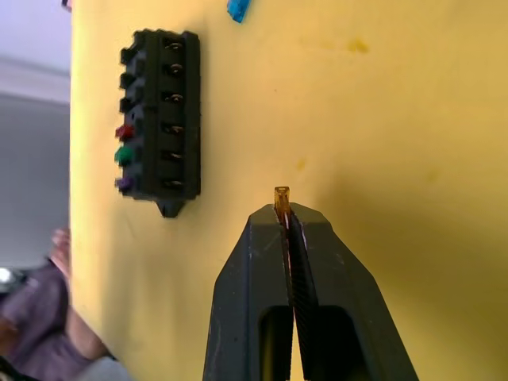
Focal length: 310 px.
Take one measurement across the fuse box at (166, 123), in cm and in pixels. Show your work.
Physical size ≈ 4.5 cm
Opposite edges: (123, 123), (200, 123)
Apparent size = 200 - 123 = 77 px
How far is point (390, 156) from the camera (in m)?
0.09
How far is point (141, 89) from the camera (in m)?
0.16
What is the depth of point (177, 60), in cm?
17.1
